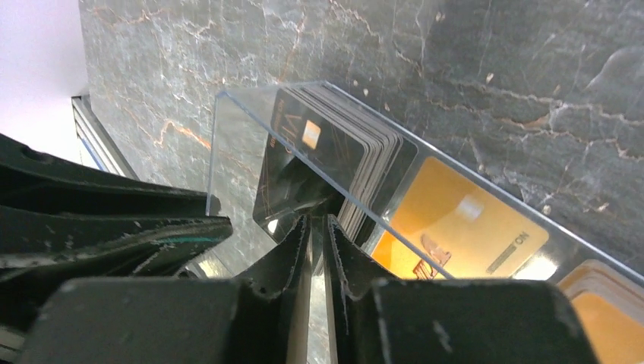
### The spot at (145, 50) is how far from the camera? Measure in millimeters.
The spot at (145, 50) has a depth from the camera of 304 millimeters.

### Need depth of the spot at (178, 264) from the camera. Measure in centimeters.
From the viewpoint of this photo, the spot at (178, 264) is 15.5 centimeters away.

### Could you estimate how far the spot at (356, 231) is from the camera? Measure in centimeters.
Looking through the camera, the spot at (356, 231) is about 16.8 centimeters away.

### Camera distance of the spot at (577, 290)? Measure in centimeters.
The spot at (577, 290) lies at roughly 11.7 centimeters from the camera.

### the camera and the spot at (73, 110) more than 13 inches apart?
yes

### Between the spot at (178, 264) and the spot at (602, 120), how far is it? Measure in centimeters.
The straight-line distance between the spot at (602, 120) and the spot at (178, 264) is 17.5 centimeters.

